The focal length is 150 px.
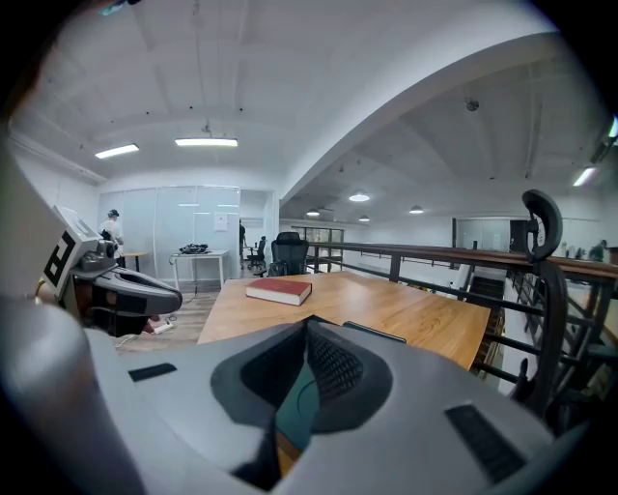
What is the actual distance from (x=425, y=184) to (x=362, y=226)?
3.09 meters

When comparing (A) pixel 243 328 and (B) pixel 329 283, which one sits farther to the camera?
(B) pixel 329 283

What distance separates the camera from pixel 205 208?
121.85 inches

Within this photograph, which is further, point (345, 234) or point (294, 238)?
point (345, 234)

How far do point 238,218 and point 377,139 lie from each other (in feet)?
12.51

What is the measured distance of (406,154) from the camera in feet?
9.77

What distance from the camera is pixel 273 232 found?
385.1 centimetres

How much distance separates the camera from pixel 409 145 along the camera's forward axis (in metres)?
2.60

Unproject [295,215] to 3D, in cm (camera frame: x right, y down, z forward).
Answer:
(-45.3, -136.1, 559.8)

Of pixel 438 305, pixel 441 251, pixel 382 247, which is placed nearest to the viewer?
pixel 438 305

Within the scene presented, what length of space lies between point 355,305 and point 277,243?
1513 mm

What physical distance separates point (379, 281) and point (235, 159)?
4.12 meters

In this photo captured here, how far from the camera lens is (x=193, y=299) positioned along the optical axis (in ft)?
6.84

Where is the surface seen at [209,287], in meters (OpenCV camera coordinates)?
(-2.110, 0.809, 2.732)

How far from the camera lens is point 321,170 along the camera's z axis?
7.023 feet

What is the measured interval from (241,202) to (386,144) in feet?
13.62

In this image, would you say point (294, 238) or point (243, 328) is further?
point (294, 238)

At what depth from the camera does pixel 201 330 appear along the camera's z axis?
1338 millimetres

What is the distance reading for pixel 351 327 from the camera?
288mm

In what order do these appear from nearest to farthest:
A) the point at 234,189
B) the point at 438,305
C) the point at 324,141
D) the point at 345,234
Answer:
the point at 438,305, the point at 324,141, the point at 234,189, the point at 345,234

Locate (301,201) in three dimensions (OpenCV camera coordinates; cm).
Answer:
(-22.8, -191.1, 559.5)

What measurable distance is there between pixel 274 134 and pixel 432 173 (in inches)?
188.13

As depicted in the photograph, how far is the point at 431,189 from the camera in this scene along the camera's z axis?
12.861ft
